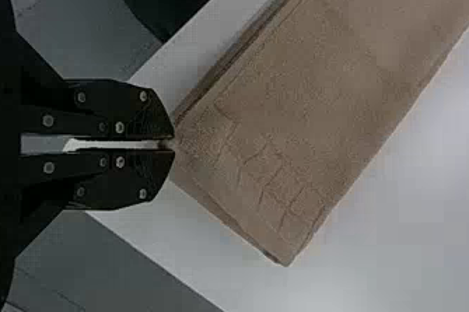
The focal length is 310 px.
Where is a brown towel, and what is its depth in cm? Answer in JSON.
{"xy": [289, 116], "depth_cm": 27.0}
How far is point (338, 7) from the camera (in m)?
0.282
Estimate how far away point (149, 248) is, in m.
0.253
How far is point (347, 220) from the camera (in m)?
0.306
